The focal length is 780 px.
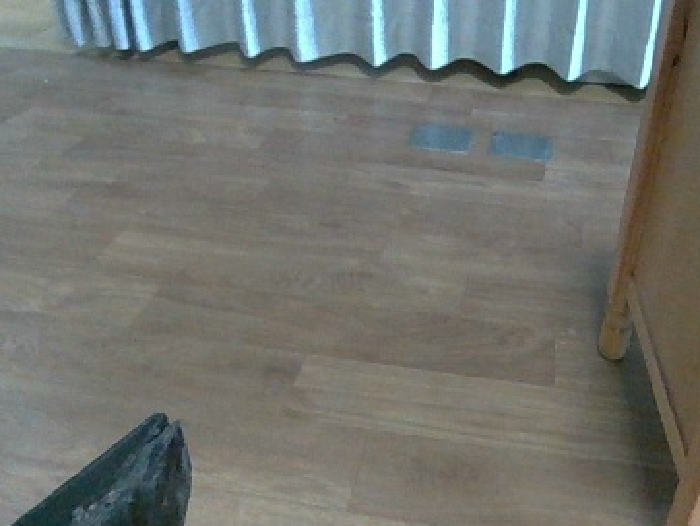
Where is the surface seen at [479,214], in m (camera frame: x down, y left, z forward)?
(-0.083, -0.225, 1.324)

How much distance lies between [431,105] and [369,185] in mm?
462

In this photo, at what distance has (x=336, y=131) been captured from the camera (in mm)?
1673

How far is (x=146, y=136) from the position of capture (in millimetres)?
1640

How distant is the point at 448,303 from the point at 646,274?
32.2cm

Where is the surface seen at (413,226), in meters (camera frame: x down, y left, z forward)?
(-0.061, -0.108, 1.291)

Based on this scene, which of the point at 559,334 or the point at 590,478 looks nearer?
the point at 590,478

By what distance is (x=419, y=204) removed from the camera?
1.36 m

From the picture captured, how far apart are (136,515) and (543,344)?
95.9 cm

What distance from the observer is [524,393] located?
3.012 feet

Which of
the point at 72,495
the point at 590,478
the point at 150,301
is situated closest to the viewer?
the point at 72,495

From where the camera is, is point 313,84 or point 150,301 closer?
point 150,301

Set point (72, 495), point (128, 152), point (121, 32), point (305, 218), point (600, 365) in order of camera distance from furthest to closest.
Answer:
point (121, 32)
point (128, 152)
point (305, 218)
point (600, 365)
point (72, 495)

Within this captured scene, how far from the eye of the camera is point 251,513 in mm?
771

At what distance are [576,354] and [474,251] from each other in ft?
0.95

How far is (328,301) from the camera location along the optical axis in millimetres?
1094

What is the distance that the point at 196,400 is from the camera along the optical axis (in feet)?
3.02

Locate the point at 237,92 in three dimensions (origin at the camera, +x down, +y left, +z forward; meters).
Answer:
(-0.405, 0.264, 1.887)

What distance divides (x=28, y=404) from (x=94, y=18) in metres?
1.40

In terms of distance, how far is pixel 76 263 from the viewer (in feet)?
3.93

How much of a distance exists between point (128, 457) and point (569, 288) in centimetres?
108.5

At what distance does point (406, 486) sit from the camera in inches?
31.28

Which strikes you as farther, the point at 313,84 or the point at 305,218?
the point at 313,84
